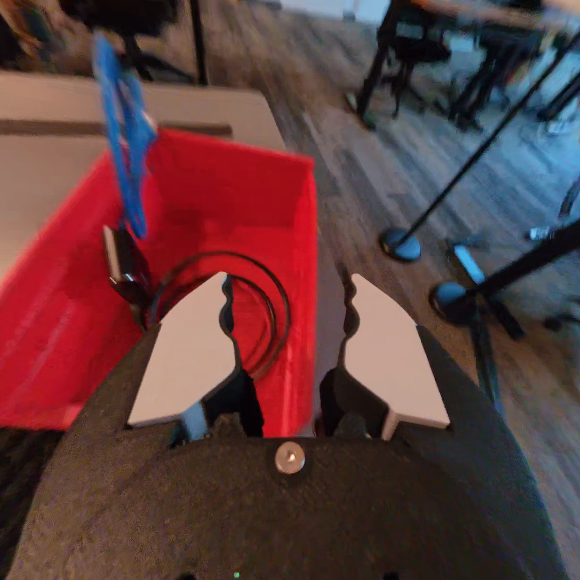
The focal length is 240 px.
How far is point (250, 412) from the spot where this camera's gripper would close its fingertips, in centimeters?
15.8

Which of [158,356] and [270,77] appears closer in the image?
[158,356]

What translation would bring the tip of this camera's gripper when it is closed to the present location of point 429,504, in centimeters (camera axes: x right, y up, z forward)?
(2.5, -4.7, -10.1)

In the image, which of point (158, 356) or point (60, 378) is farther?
point (60, 378)

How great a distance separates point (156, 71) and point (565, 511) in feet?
10.792

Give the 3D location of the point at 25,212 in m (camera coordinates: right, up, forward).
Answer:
(-0.336, 0.099, 0.309)

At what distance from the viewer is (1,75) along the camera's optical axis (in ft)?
1.433

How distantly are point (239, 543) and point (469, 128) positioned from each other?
330.5 cm

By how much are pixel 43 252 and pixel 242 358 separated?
0.187 metres

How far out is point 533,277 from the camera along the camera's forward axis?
1455mm

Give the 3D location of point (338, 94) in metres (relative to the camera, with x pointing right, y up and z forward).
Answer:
(0.448, 1.806, 2.250)

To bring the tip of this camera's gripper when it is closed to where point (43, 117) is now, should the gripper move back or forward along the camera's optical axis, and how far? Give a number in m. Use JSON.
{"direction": "forward", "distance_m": 0.257}

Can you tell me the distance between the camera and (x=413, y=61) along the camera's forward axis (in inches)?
76.22

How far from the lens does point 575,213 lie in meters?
1.903

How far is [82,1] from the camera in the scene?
1056mm

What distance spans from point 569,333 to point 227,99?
1900 mm

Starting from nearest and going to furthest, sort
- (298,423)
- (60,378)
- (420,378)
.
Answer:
(420,378)
(298,423)
(60,378)

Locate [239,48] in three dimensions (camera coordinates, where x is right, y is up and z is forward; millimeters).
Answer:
(-502, 2398, 2413)

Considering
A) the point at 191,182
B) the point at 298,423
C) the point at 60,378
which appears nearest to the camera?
the point at 298,423

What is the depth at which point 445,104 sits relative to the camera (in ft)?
8.245

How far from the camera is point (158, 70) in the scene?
184.2 cm

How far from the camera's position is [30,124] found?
0.389 meters

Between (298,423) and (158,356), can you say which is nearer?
(158,356)

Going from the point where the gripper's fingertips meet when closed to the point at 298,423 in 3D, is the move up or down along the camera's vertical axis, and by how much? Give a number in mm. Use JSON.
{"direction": "down", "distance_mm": 99}

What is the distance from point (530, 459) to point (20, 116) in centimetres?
175.0

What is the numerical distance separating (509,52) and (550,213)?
53.81 inches

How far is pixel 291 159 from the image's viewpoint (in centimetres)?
28.5
